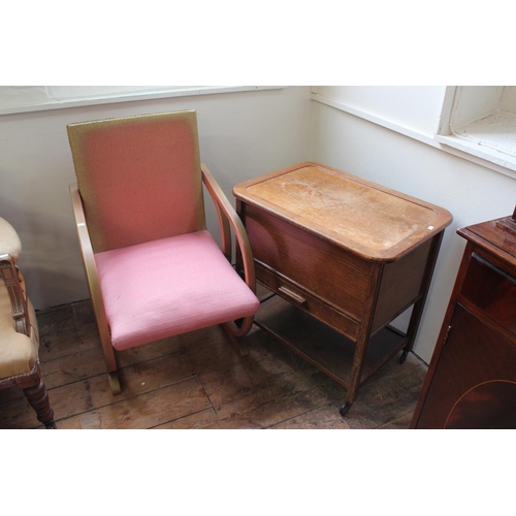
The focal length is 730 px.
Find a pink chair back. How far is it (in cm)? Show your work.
Location: (138, 178)
Opposite edges: (138, 116), (139, 243)
Size in pixels = √((139 - 138)² + (243 - 116)²) = 127 px
Physical size ≈ 44.8 cm
Distance from the camera = focal length × physical size / size in pixels = 730 × 44.8 / 127 = 257.5 cm
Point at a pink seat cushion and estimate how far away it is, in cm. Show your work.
Location: (169, 289)
Opposite edges: (103, 295), (244, 283)
Size in pixels = √((244 - 103)² + (295 - 283)²) = 142 px
Physical size ≈ 46.2 cm
Distance from the camera = focal length × physical size / size in pixels = 730 × 46.2 / 142 = 237.5 cm
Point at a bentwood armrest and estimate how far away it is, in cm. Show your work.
Location: (91, 269)
Opposite edges: (72, 185), (114, 368)
Size in pixels = √((114 - 72)² + (368 - 185)²) = 188 px
Physical size ≈ 59.6 cm
Distance from the camera = focal length × physical size / size in pixels = 730 × 59.6 / 188 = 231.4 cm
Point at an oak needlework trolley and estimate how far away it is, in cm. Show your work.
Location: (339, 265)
Opposite edges: (293, 166), (384, 362)
Size in pixels = √((384 - 293)² + (362 - 166)²) = 216 px
Physical size ≈ 71.2 cm
Distance from the camera = focal length × physical size / size in pixels = 730 × 71.2 / 216 = 240.6 cm
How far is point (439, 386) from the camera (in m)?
2.074
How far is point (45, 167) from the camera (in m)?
2.667
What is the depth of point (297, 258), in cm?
242.3
